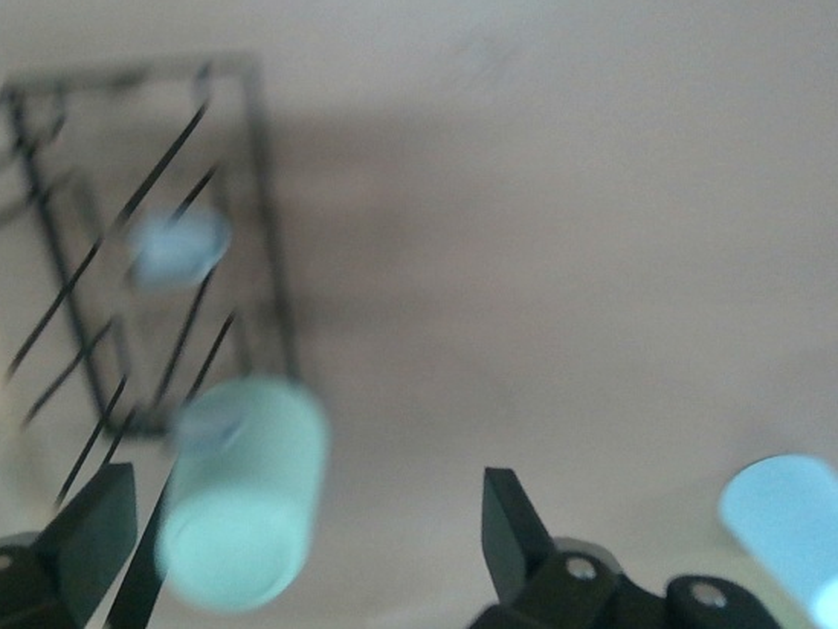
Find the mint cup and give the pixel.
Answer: [241, 506]
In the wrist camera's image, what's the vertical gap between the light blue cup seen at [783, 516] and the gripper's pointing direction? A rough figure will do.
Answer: down: 5 in
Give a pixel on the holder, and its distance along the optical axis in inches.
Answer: [267, 202], 13 in
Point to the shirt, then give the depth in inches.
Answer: no shirt in view
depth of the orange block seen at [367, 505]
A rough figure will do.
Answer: no orange block visible
